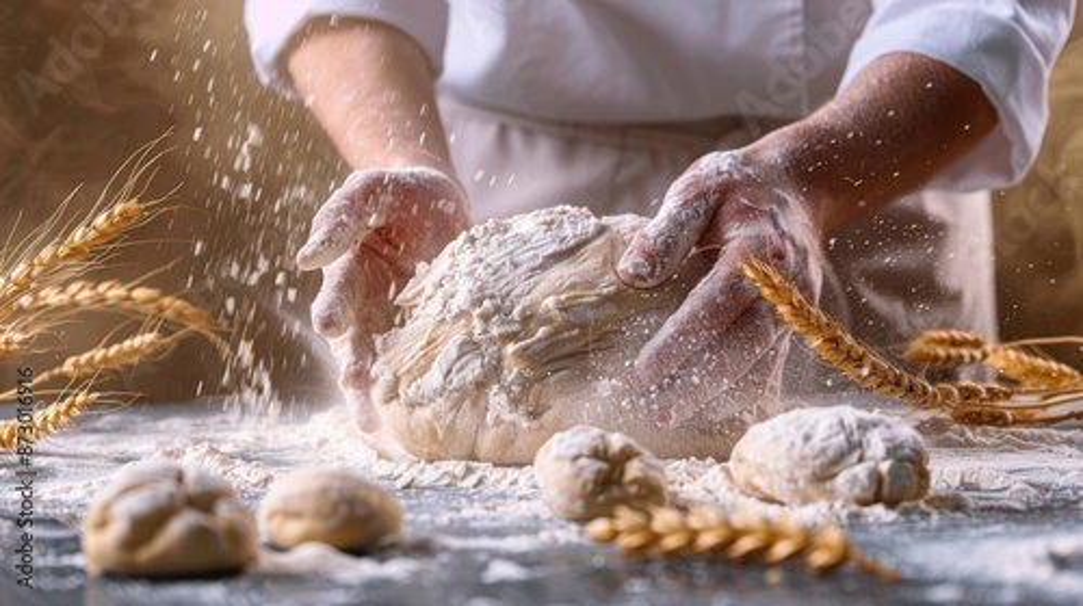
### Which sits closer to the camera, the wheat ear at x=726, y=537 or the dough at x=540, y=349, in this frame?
The nearer one is the wheat ear.

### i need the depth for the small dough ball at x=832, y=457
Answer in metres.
I'd say 1.089 m.

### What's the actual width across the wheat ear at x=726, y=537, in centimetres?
1.9 cm, roughly.

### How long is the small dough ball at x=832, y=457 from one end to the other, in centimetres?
10.1 cm, roughly.

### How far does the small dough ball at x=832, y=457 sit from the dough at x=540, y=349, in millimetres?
~245 mm

